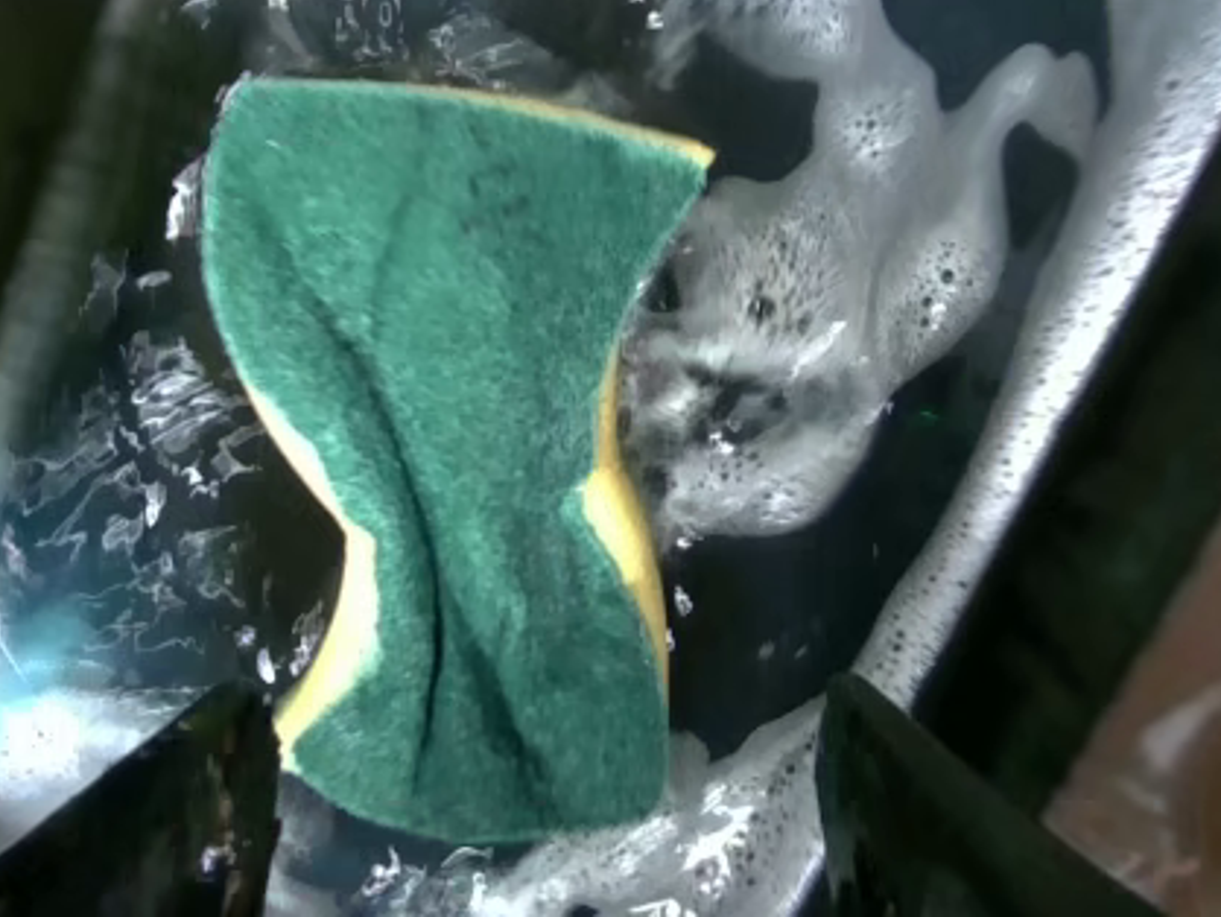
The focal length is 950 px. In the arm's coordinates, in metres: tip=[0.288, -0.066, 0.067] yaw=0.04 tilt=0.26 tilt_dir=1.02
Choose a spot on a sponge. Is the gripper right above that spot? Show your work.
Sponge: pixel (445, 451)
Where the gripper would land: (496, 553)
Error right in the image ≈ -0.006 m
Error up in the image ≈ 0.015 m
Image right, in the arm's axes = (cos(yaw), sin(yaw)) = (cos(0.04), sin(0.04)) = (0.999, 0.040)
Image up, in the arm's axes = (-sin(yaw), cos(yaw)) = (-0.040, 0.999)
Move = error right × image right + error up × image up = -0.006 × (0.999, 0.040) + 0.015 × (-0.040, 0.999) = (-0.007, 0.015) m
New position = tip + move = (0.288, -0.066) + (-0.007, 0.015) = (0.281, -0.051) m
Distance to move = √((-0.007)² + 0.015²) = 0.017 m
Lined up (within 0.02 m)? 0.017 < 0.02, so yes
